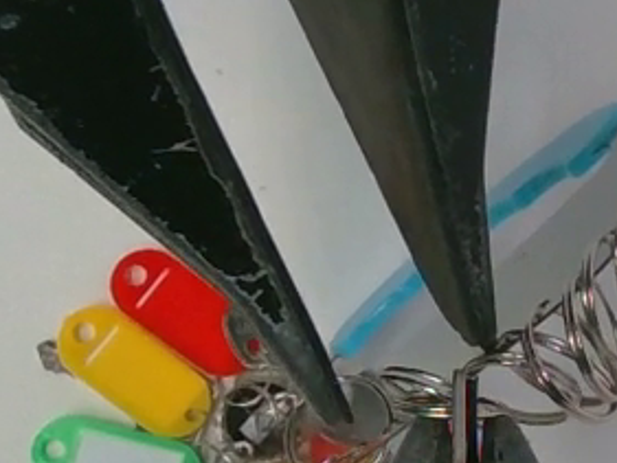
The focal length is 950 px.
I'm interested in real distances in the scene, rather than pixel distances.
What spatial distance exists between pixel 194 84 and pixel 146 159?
0.011m

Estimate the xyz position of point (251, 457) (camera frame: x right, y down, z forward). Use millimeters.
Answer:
(-16, 66, 279)

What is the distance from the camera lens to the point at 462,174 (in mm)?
141

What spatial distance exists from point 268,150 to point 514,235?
3.28 inches

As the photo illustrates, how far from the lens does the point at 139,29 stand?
0.358 feet

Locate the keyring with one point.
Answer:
(613, 277)

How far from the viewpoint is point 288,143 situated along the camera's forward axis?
0.989ft

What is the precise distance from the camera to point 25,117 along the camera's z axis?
114 mm

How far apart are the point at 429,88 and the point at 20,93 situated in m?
0.051

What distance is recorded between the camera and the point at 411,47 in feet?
0.413

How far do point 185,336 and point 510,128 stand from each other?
0.410 feet

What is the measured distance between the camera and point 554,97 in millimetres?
317

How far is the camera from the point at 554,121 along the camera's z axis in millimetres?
316

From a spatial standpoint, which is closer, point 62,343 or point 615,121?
point 62,343

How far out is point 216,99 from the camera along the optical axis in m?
0.300

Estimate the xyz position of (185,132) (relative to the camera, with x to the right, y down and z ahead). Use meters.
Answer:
(-0.014, -0.012, 0.121)
